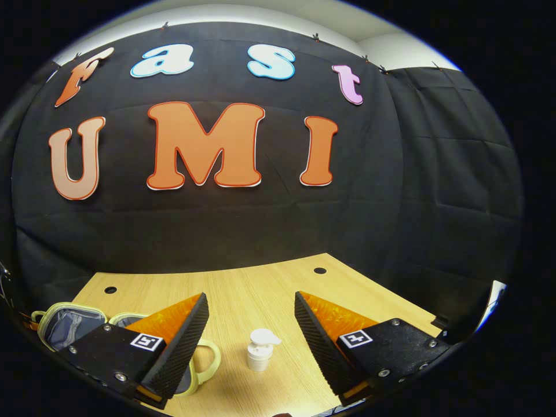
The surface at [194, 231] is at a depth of 58.1 cm.
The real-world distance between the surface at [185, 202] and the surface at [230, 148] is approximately 23.7 cm.
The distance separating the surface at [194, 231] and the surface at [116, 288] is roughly 41.2 cm.
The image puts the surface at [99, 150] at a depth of 34.1 cm.
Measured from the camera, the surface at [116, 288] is 42.5 cm away.
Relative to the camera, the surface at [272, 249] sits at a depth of 74.7 cm.
